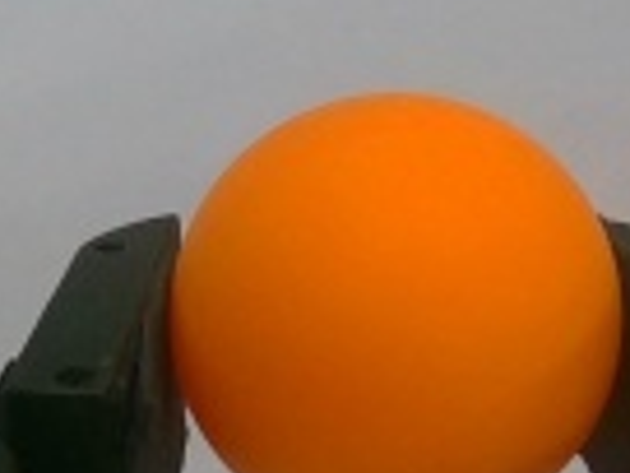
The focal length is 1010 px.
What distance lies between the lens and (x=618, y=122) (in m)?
0.300

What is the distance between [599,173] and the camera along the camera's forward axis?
289 mm

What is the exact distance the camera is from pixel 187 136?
275 millimetres

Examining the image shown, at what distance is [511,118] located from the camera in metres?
0.295

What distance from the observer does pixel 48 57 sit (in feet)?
0.928

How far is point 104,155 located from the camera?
26.7 cm

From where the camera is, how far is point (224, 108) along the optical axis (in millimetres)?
281
